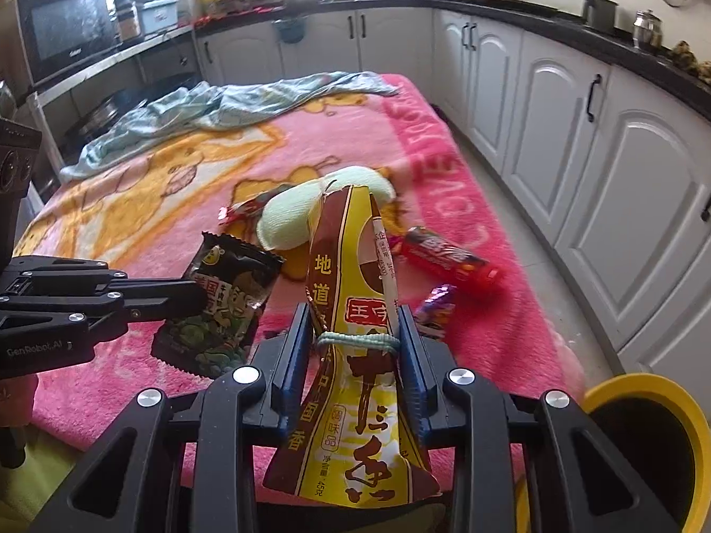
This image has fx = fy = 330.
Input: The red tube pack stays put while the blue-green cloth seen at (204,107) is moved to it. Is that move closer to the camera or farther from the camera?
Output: closer
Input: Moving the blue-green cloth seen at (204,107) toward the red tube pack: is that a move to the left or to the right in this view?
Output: right
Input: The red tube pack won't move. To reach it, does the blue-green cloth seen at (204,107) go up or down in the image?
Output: down
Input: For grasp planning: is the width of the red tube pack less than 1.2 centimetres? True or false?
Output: false
